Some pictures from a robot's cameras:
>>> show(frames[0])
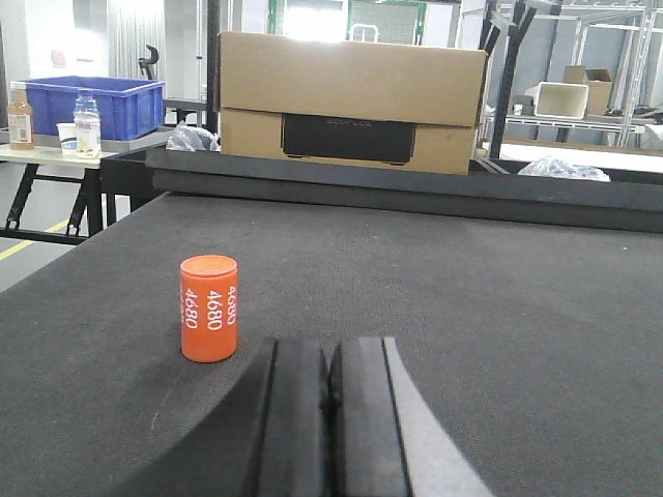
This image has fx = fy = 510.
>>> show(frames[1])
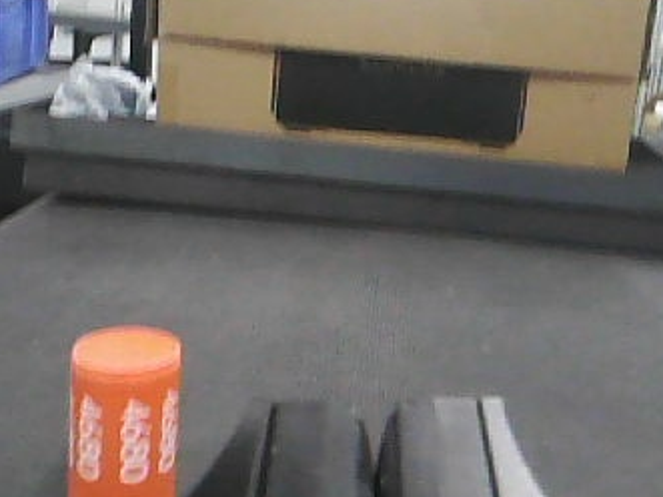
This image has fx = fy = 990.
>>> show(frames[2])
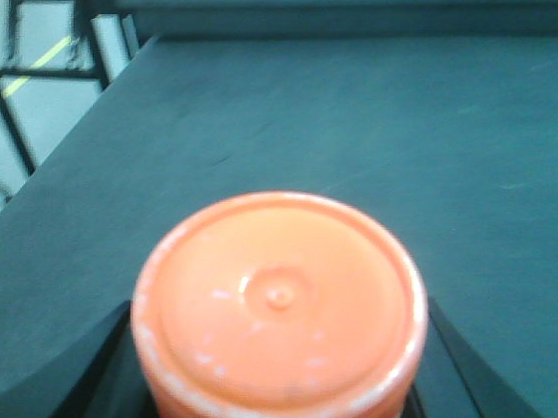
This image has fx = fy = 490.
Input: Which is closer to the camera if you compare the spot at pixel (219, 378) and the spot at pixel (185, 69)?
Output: The spot at pixel (219, 378)
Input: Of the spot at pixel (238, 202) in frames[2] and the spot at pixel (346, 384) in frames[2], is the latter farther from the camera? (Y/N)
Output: N
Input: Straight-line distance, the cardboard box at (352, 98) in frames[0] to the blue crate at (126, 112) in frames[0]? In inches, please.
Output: 35.1 inches
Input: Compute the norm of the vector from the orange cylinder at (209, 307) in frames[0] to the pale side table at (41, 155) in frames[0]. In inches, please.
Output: 48.8 inches
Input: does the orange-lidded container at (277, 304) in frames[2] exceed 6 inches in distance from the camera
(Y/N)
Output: N
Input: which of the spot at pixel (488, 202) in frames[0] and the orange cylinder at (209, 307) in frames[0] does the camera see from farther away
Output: The spot at pixel (488, 202) in frames[0]
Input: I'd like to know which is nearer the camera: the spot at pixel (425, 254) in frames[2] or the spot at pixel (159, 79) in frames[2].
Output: The spot at pixel (425, 254) in frames[2]
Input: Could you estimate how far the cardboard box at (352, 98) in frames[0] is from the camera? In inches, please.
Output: 35.7 inches
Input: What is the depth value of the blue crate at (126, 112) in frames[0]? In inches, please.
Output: 60.3 inches
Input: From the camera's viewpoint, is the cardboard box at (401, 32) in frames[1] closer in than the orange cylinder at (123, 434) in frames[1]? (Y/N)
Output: N
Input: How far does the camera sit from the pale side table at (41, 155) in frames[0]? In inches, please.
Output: 55.9 inches
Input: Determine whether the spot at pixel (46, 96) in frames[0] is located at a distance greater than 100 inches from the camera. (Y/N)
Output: N
